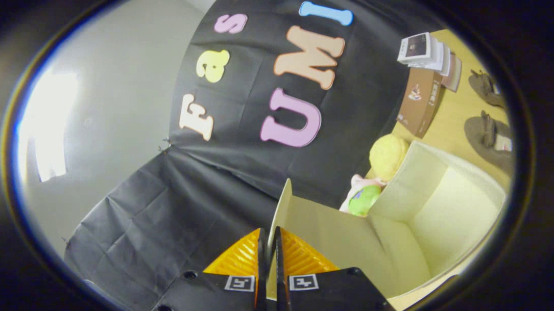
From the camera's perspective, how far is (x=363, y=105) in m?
0.737

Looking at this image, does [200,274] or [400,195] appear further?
[400,195]

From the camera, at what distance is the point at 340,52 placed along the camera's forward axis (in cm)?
64.2

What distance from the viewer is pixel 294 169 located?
0.985 metres

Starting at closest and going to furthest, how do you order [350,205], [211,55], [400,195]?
[400,195]
[350,205]
[211,55]

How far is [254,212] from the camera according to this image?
878 millimetres

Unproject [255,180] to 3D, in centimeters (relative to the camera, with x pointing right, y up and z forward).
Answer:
(-14.1, -18.2, 105.9)

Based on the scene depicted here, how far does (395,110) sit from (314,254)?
0.919 metres

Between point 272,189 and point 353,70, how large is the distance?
3.030 feet

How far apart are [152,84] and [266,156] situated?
1.048 meters

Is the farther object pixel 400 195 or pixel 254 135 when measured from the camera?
pixel 254 135

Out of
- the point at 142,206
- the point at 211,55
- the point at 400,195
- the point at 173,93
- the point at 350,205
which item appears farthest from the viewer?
the point at 173,93

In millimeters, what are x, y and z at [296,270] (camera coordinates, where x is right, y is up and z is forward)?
(12, -79, 77)

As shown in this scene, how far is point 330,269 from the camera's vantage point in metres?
0.075

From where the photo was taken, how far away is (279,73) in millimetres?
769

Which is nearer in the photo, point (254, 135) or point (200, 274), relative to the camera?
point (200, 274)

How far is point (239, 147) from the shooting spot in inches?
39.97

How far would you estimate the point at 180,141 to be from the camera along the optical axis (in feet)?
3.678

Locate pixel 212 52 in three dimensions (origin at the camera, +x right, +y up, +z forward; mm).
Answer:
(-378, 728, 772)

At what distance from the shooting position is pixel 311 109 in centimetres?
81.9

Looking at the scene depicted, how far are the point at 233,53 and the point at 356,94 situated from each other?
0.713m

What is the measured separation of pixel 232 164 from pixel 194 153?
32.6 centimetres

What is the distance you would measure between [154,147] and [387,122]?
1628 millimetres
